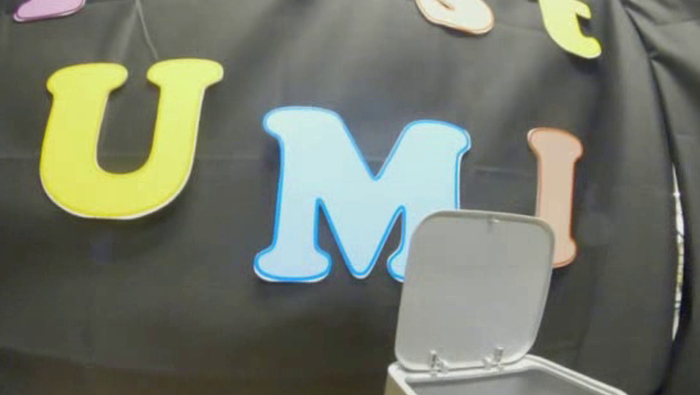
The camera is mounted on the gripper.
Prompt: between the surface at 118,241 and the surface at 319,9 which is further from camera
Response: the surface at 319,9

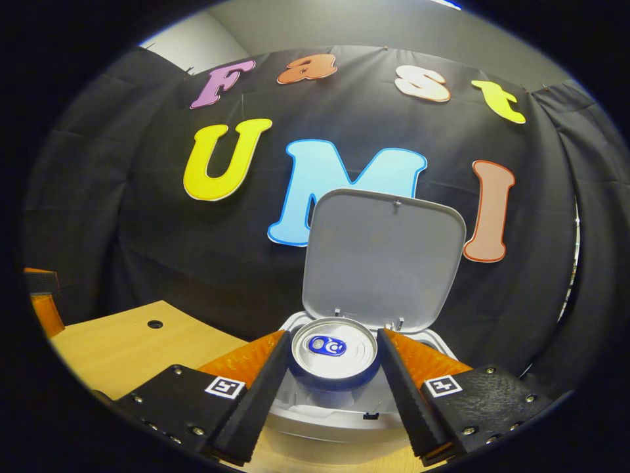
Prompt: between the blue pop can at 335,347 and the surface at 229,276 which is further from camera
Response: the surface at 229,276

